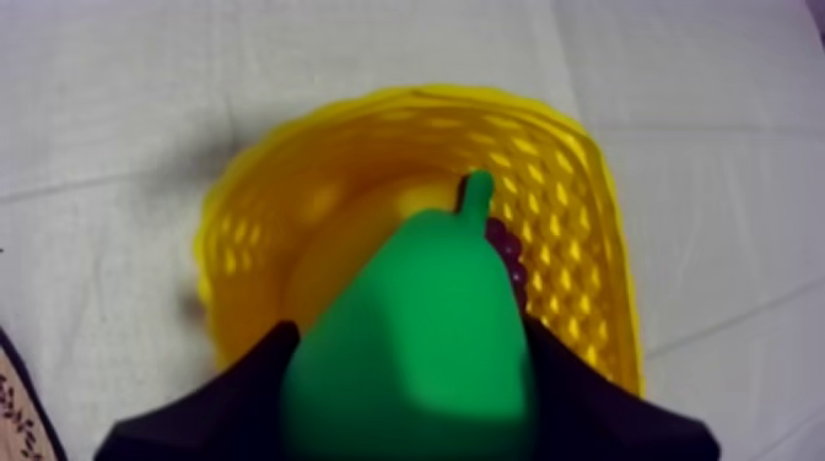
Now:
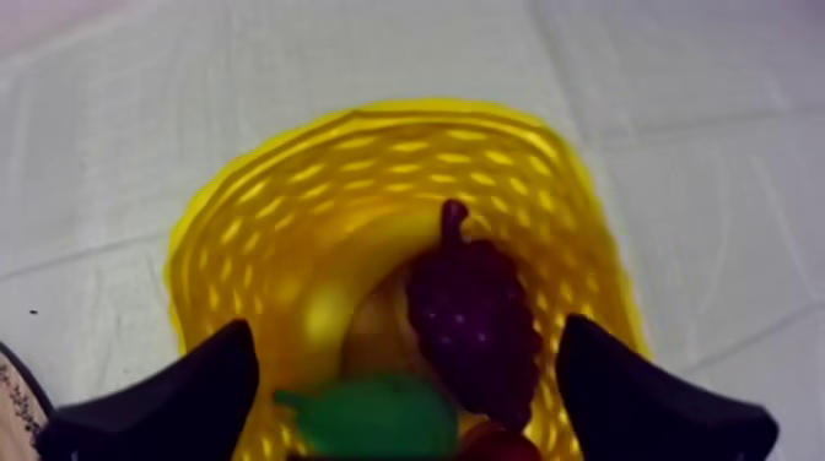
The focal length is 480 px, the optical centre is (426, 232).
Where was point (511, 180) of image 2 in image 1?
[529, 167]
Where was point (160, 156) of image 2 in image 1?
[151, 86]
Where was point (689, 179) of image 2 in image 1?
[671, 178]
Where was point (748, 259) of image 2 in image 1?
[711, 260]
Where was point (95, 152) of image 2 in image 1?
[76, 75]
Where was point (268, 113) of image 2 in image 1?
[275, 53]
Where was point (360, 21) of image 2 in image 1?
out of view
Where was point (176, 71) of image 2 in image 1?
out of view
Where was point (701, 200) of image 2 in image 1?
[679, 199]
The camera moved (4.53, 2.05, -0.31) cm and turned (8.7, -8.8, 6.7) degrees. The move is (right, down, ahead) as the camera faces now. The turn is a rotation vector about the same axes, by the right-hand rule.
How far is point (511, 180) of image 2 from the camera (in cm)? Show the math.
In image 1: (529, 167)
Lens distortion: small
With the camera's turn undone = (529, 167) rotated by (-8.7, 8.8, -6.7) degrees = (603, 223)
Disparity in x = 603 - 511 = 92 px
Pixels from centre = 603 - 426 = 177 px
Depth = (focal length * move right - pixels from centre * move ahead) / disparity = (480 * 4.53 - 177 * (-0.31)) / 92 = (2174.4 - (-54.87)) / 92 = 2229.27 / 92 = 24.2 cm
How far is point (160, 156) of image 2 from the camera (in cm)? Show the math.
In image 1: (151, 86)
Lens distortion: too large to triangulate
Estimated depth ≈ 28.8 cm
